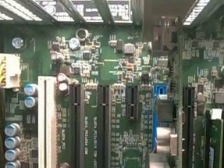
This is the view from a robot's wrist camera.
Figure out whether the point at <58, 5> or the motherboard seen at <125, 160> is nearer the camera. The point at <58, 5>
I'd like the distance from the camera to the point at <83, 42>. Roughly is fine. 0.23 metres
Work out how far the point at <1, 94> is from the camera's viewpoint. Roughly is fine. 0.23 metres
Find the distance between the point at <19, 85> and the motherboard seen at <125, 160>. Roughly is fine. 0.10 metres
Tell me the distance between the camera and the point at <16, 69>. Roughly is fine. 0.23 metres
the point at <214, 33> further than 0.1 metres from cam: Yes
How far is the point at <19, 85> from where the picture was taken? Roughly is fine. 0.24 metres
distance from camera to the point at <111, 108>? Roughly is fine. 0.23 metres
